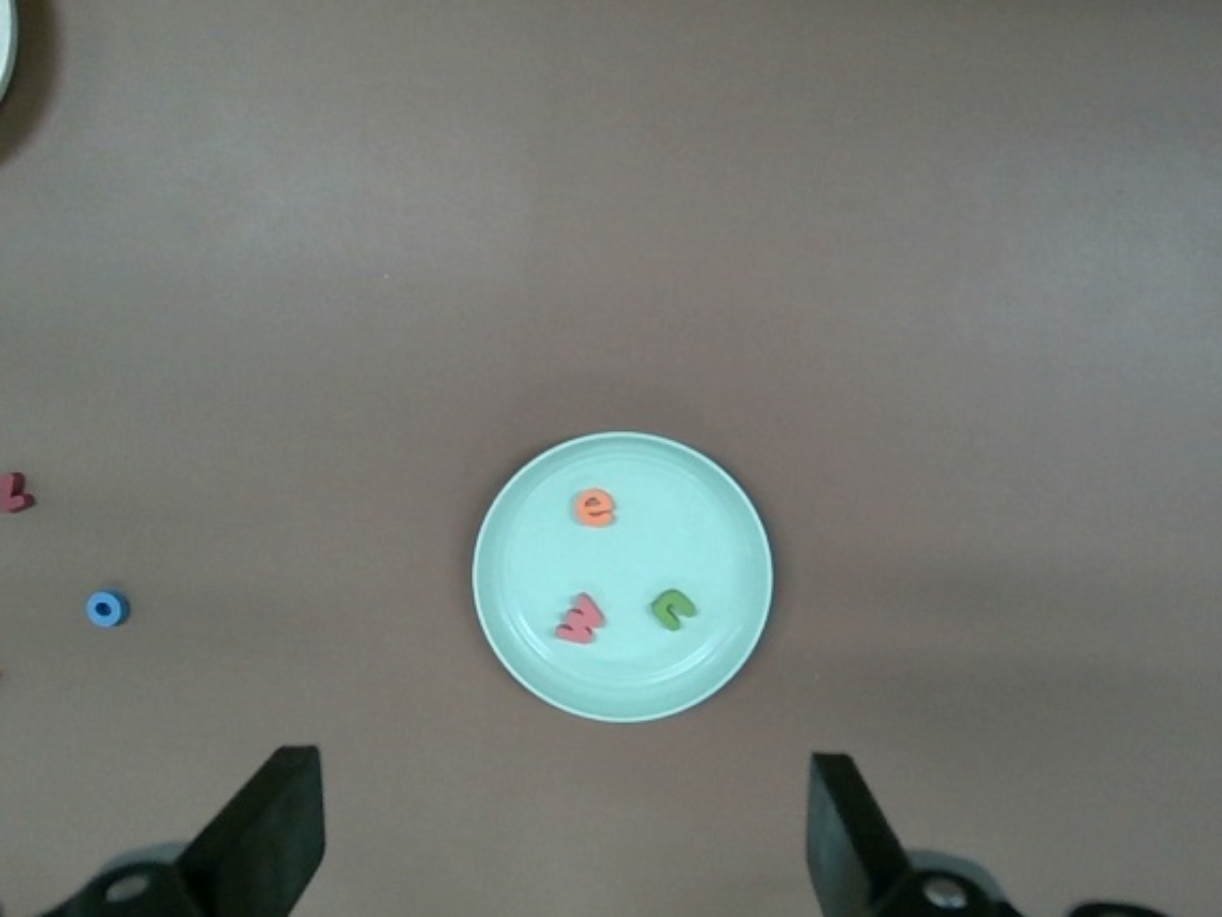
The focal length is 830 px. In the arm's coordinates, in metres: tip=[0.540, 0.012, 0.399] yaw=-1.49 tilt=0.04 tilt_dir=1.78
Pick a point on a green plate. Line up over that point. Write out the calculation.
Green plate: at (622, 467)
Where the gripper would land: (626, 487)
Gap right in the picture ≈ -0.002 m
Gap up in the picture ≈ 0.014 m
Picture right, in the arm's axes = (cos(yaw), sin(yaw)) = (cos(-1.49), sin(-1.49)) = (0.081, -0.997)
Picture up, in the arm's axes = (-sin(yaw), cos(yaw)) = (0.997, 0.081)
Move = gap right · picture right + gap up · picture up = -0.002 · (0.081, -0.997) + 0.014 · (0.997, 0.081) = (0.014, 0.003) m
Target = tip + move = (0.540, 0.012) + (0.014, 0.003) = (0.554, 0.015) m
Length of the move = √(0.014² + 0.003²) = 0.014 m
Lined up before moving (within 0.02 m)? 0.014 < 0.02, so yes
